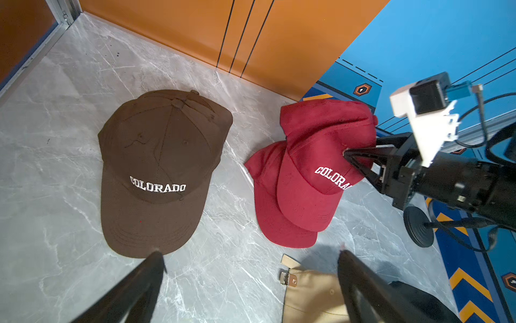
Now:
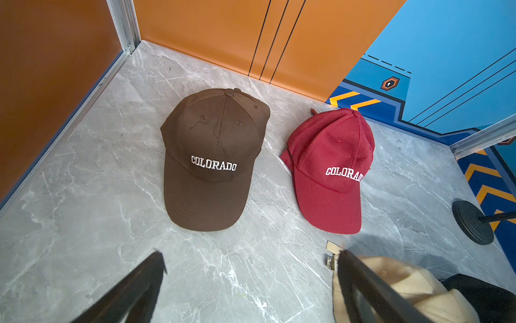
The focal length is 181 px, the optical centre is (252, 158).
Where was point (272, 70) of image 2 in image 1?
[243, 64]
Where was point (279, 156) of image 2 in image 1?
[242, 164]
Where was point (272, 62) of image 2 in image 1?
[243, 56]
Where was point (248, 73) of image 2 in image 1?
[216, 64]
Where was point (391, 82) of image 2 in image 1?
[363, 89]
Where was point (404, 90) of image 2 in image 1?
[375, 97]
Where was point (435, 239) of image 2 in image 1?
[384, 245]
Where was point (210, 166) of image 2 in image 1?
[152, 189]
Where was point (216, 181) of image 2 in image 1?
[162, 202]
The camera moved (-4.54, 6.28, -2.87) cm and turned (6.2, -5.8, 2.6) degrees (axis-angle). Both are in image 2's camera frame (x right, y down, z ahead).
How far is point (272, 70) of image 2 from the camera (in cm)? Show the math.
In image 1: (243, 64)
Lens distortion: small, but non-square pixels can throw off triangulation
Depth by eye ≈ 55.0 cm
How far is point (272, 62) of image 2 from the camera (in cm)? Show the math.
In image 1: (243, 56)
Lens distortion: small, but non-square pixels can throw off triangulation
Depth by eye ≈ 52.9 cm
